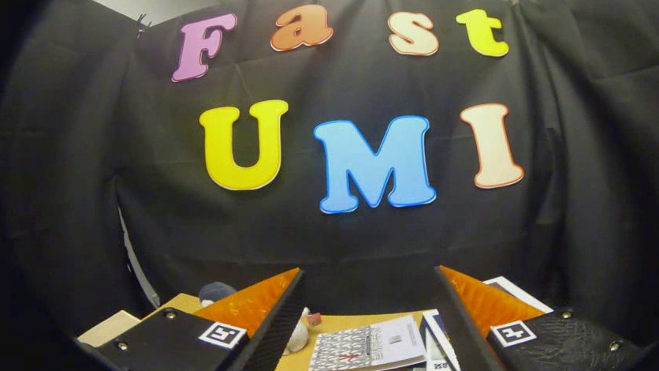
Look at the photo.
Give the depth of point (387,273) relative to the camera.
30.0 in
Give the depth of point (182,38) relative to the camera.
35.3 in
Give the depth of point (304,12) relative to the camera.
32.8 in
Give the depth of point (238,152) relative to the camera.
33.7 in
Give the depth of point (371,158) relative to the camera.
30.8 in
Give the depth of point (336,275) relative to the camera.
30.9 in
